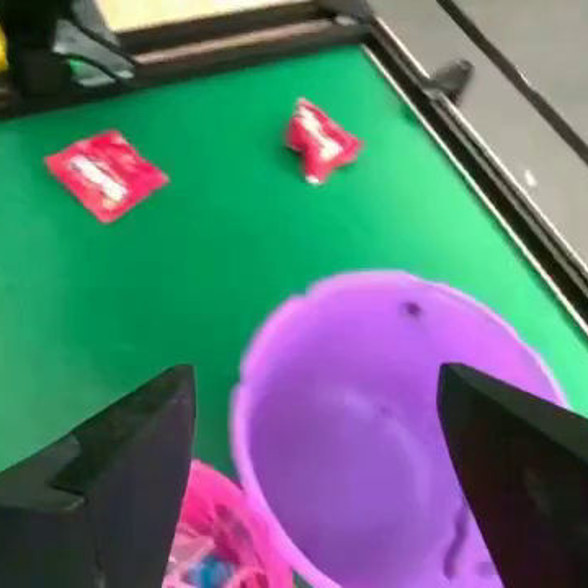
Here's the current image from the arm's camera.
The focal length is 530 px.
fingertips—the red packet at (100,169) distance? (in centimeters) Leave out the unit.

42.4

